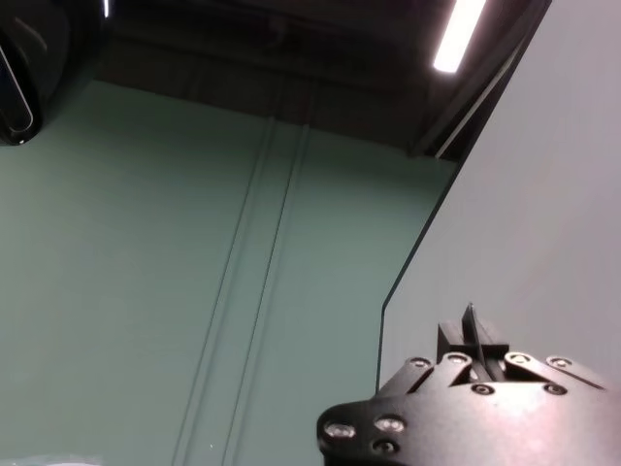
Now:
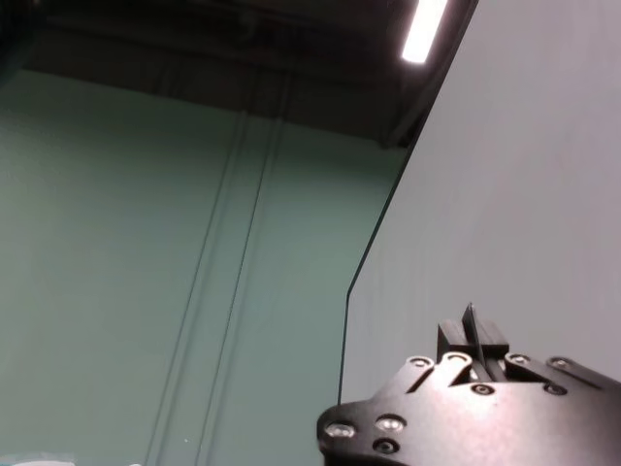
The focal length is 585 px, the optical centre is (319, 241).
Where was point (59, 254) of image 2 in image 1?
[89, 256]
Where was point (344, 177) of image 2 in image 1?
[371, 184]
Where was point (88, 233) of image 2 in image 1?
[118, 235]
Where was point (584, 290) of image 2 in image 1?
out of view
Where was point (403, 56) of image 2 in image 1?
[433, 65]
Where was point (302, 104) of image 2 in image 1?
[329, 111]
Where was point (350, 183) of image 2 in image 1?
[377, 190]
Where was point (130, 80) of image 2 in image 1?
[160, 84]
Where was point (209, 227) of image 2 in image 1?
[236, 232]
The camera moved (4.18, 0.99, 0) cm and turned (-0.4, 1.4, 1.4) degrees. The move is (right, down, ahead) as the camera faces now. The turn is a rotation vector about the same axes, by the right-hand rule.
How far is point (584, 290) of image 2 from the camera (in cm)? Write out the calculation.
Same point in image 1: out of view, so can't triangulate
Depth by eye ≈ 29.8 cm
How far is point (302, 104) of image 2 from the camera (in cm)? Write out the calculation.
Same point in image 1: (329, 111)
Lens distortion: small
With the camera's turn undone = (329, 111) rotated by (0.4, -1.4, -1.4) degrees = (311, 107)
Shift in x = 311 - 302 = 9 px, too small to triangulate
Depth by eye ≈ 235.1 cm
